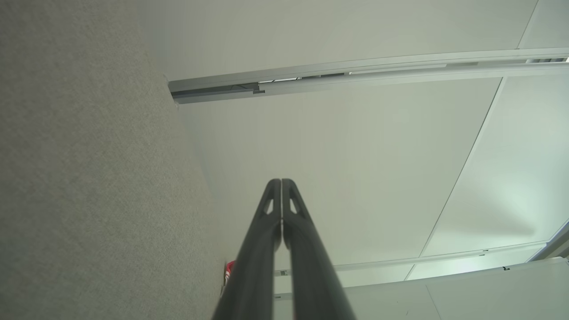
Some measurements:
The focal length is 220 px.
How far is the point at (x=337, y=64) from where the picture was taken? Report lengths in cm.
60.4 centimetres.
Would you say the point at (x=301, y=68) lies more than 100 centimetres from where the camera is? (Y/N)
N.
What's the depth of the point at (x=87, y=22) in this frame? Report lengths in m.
0.179 metres.
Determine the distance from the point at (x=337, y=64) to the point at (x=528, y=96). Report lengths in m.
0.662 metres.
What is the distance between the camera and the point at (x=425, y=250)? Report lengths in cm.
117.9 centimetres.
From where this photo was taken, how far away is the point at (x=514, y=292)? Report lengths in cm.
112.1 centimetres.
